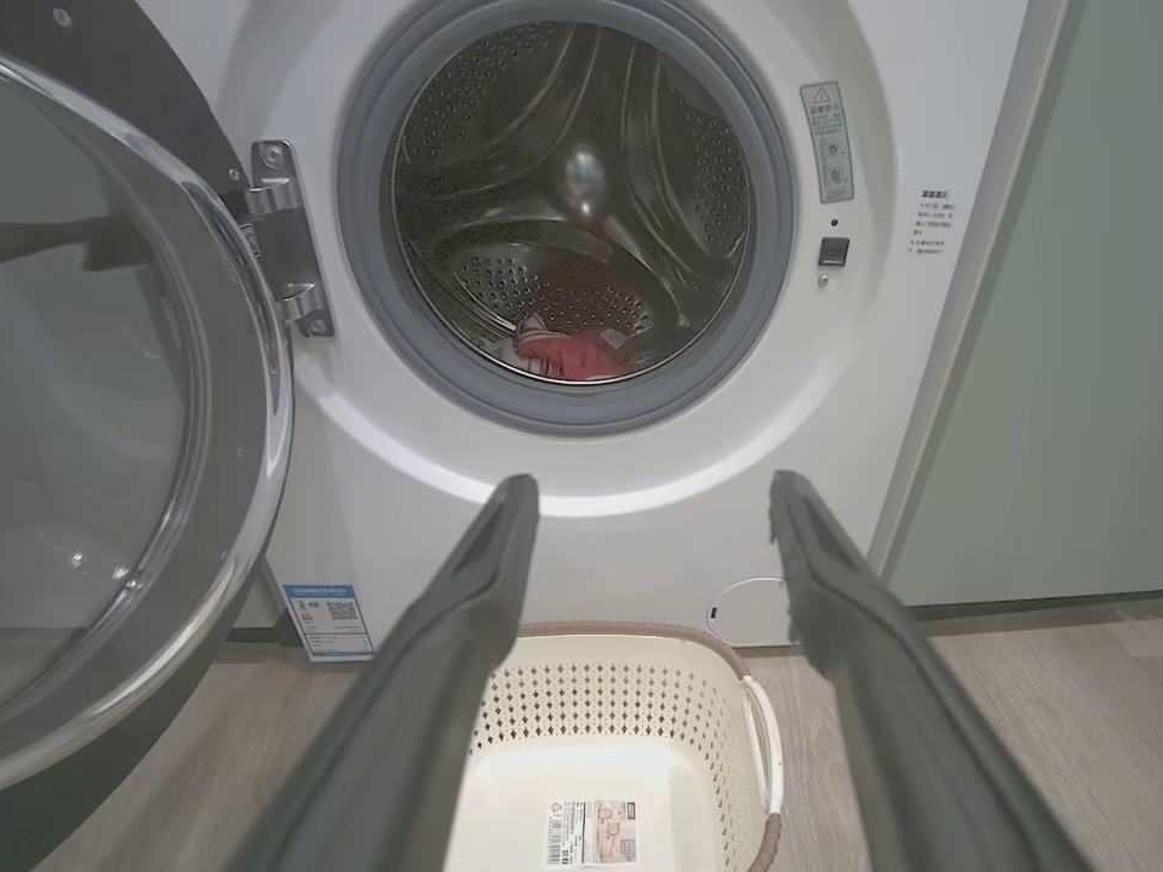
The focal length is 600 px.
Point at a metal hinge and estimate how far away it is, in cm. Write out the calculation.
Pixel: (278, 228)
Opposite edges: (256, 141), (302, 333)
Apparent size = √((302 − 256)² + (333 − 141)²) = 197 px
Actual size ≈ 13.6 cm
Depth = focal length × actual size / apparent size = 600 × 13.6 / 197 = 41.4 cm
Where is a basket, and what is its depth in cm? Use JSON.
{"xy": [622, 770], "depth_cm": 57.8}
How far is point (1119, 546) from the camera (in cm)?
67.2
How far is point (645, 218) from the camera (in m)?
0.449
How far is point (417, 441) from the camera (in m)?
0.520
